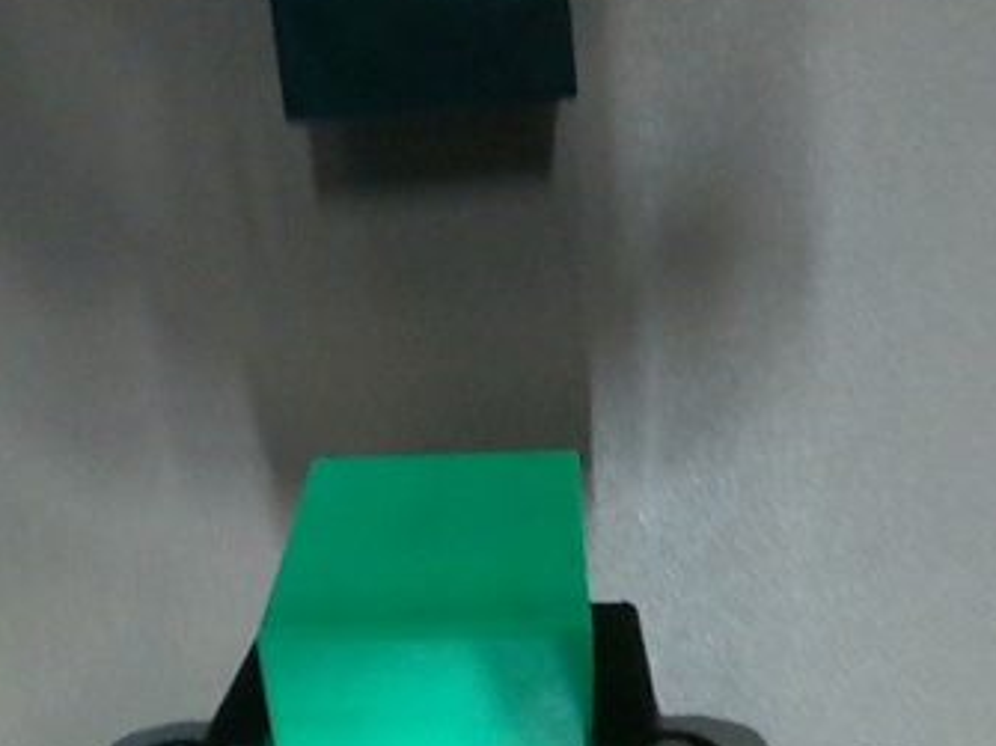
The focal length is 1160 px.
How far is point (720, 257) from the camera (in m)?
0.175
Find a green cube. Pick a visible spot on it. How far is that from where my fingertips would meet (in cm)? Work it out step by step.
Where the fingertips would meet: at (451, 664), depth ≈ 16.4 cm
Green cube: at (423, 649), depth ≈ 12.4 cm
Ahead = object depth - fingertip depth = 12.4 - 16.4 = -4.0 cm
Right of the fingertips ≈ 0.0 cm
Down from the fingertips ≈ -1.6 cm
Distance = √(ahead² + right² + down²) = √((-4.0)² + 0.0² + (-1.6)²) = 4.3 cm
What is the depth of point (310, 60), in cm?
14.3
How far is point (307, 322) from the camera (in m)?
0.177
